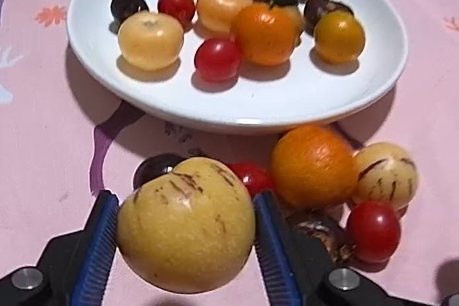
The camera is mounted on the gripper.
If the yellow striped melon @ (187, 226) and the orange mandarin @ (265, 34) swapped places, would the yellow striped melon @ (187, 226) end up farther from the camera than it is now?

yes

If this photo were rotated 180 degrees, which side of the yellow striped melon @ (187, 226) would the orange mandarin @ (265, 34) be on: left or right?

left

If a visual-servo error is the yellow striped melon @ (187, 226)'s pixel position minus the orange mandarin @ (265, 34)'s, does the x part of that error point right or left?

left

